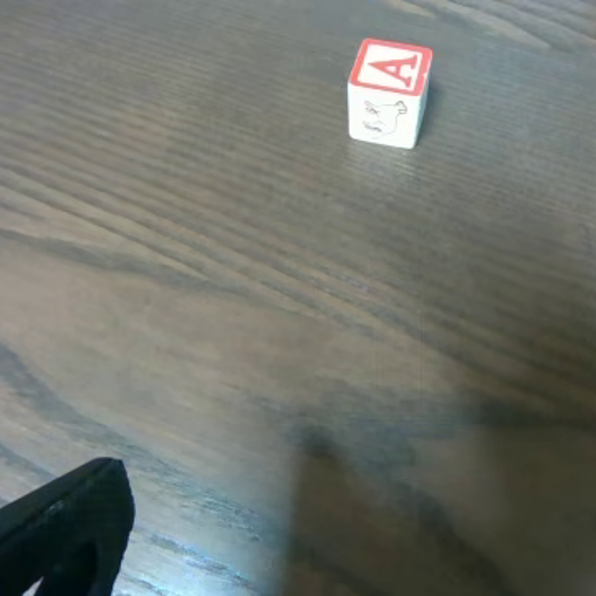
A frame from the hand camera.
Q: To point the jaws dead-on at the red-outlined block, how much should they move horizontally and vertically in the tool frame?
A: Right: 8 mm, then up: 60 mm
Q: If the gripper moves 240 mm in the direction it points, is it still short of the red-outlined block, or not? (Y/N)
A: N
